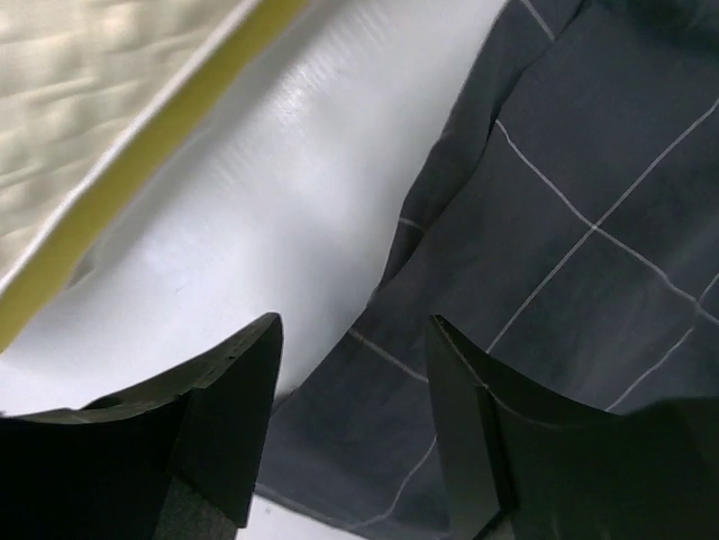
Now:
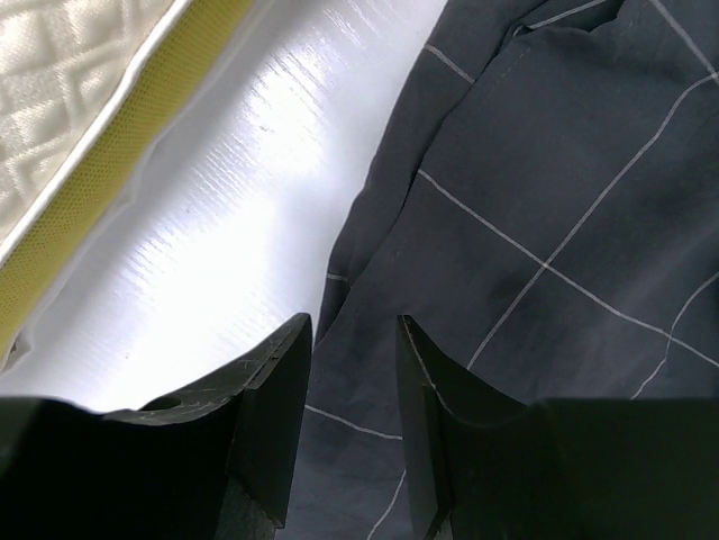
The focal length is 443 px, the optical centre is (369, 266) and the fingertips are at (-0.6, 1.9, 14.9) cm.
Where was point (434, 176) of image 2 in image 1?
[507, 128]
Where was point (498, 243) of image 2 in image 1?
[554, 202]
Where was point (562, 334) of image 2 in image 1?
[607, 293]
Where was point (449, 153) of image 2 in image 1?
[522, 108]
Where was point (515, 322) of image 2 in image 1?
[561, 280]
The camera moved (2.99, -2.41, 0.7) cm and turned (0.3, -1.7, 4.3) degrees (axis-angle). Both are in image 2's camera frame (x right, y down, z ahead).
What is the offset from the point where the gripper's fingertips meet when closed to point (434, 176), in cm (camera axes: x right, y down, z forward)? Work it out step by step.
Same point in image 1: (507, 128)
Lens distortion: small
Corrected for the turn = (507, 128) rotated by (-0.3, 1.7, -4.3) degrees = (511, 119)
Parallax in x = 511 − 434 = 77 px
Pixels from centre = 511 − 369 = 142 px
Depth = (focal length × move right − pixels from centre × move ahead) ÷ parallax = (443 × 2.99 − 142 × 0.7) ÷ 77 = (1324.57 − 99.4) ÷ 77 = 1225.17 ÷ 77 = 15.9 cm
Right of the camera = (x − centre x) × depth ÷ focal length = (434 − 369) × 15.9 ÷ 443 = 2.3 cm
Down from the camera = (y − centre y) × depth ÷ focal length = (176 − 266) × 15.9 ÷ 443 = -3.2 cm
Offset = (right, down, depth) − fingertips = (2.3, -3.2, 15.9) − (-0.6, 1.9, 14.9) = (2.9, -5.1, 1.0) cm
If I closed now, would that point be between the fingertips? no
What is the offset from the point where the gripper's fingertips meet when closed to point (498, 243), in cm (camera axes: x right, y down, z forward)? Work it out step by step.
Same point in image 1: (554, 202)
Lens distortion: small
Corrected for the turn = (554, 202) rotated by (-0.3, 1.7, -4.3) degrees = (564, 189)
Parallax in x = 564 − 498 = 66 px
Pixels from centre = 564 − 369 = 195 px
Depth = (focal length × move right − pixels from centre × move ahead) ÷ parallax = (443 × 2.99 − 195 × 0.7) ÷ 66 = (1324.57 − 136.5) ÷ 66 = 1188.07 ÷ 66 = 18.0 cm
Right of the camera = (x − centre x) × depth ÷ focal length = (498 − 369) × 18.0 ÷ 443 = 5.2 cm
Down from the camera = (y − centre y) × depth ÷ focal length = (243 − 266) × 18.0 ÷ 443 = -0.9 cm
Offset = (right, down, depth) − fingertips = (5.2, -0.9, 18.0) − (-0.6, 1.9, 14.9) = (5.8, -2.8, 3.1) cm
If I closed now, would that point be between the fingertips? no
